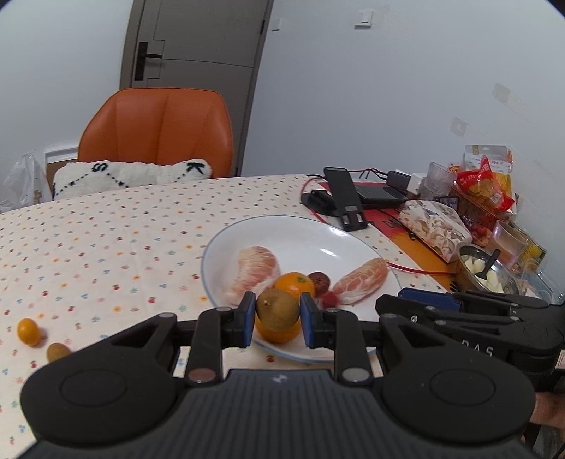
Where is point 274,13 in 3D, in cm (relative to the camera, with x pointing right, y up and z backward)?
(-3.0, 143.9, -124.1)

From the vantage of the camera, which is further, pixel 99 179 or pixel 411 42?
pixel 411 42

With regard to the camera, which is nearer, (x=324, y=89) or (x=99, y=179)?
(x=99, y=179)

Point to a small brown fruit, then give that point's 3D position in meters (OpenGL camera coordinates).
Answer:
(278, 309), at (-0.001, -0.042, -0.147)

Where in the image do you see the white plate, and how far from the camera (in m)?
(300, 230), 0.332 m

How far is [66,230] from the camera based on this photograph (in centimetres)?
27.7

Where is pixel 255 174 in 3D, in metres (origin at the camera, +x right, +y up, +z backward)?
(-0.161, 0.410, -1.728)

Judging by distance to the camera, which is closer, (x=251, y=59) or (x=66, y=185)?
(x=66, y=185)

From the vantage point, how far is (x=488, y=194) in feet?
1.688

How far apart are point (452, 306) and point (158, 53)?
1.667 meters

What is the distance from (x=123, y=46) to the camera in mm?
975

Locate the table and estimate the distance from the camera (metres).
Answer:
[106, 230], 0.298 metres

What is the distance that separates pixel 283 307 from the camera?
0.147 m

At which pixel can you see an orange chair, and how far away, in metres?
[159, 134], 0.680 metres

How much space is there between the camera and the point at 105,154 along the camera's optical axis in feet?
1.997

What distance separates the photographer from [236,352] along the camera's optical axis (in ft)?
0.668

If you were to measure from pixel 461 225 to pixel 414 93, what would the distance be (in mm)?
613

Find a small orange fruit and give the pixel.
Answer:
[29,330]

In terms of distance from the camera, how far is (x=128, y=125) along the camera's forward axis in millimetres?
624

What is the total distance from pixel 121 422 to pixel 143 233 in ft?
1.024

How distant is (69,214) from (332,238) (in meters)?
0.388

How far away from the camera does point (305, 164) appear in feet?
4.313
